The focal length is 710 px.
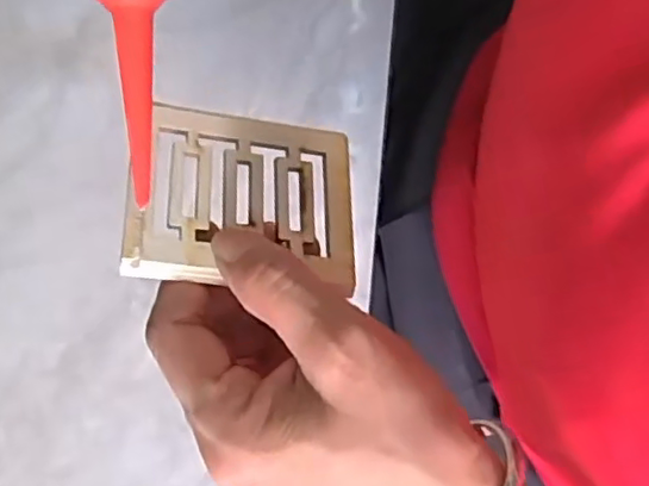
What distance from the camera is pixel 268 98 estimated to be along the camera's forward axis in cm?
41.6

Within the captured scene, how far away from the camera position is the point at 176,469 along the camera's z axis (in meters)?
0.366

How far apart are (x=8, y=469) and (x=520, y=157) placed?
0.950 ft

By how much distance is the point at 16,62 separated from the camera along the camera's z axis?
397mm

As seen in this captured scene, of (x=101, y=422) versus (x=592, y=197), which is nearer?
(x=592, y=197)

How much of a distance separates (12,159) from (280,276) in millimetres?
244

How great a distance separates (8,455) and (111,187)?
0.495 feet

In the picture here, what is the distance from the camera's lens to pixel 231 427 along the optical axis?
0.207 metres

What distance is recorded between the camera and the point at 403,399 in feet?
0.686

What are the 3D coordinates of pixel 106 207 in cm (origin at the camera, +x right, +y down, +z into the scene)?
(-12.2, -2.0, 38.9)

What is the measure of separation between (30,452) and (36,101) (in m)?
0.193

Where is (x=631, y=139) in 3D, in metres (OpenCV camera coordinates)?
(0.093, -0.032, 0.230)

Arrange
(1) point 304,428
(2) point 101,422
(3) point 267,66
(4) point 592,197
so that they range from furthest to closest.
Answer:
(3) point 267,66 → (2) point 101,422 → (4) point 592,197 → (1) point 304,428

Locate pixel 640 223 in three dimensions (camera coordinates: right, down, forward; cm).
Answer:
(9.3, -0.6, 22.6)

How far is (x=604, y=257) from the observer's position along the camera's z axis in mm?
233

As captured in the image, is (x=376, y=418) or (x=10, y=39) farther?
(x=10, y=39)

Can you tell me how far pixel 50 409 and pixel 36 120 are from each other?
0.161 m

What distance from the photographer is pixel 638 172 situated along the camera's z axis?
22.8 cm

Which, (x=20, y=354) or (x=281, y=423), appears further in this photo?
(x=20, y=354)

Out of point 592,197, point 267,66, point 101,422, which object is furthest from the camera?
point 267,66

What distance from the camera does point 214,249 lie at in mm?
232

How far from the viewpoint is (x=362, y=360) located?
0.207 metres

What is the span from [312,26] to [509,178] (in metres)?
0.180
